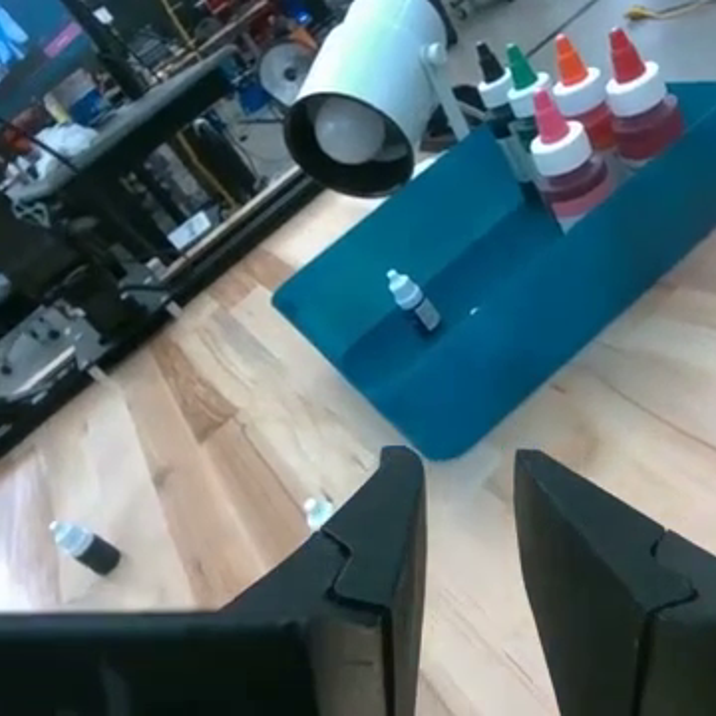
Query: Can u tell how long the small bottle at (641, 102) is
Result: Approximately 0.055 meters.
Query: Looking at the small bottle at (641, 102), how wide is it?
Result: Approximately 0.027 meters.
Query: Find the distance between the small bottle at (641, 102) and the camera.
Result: Roughly 0.322 meters.
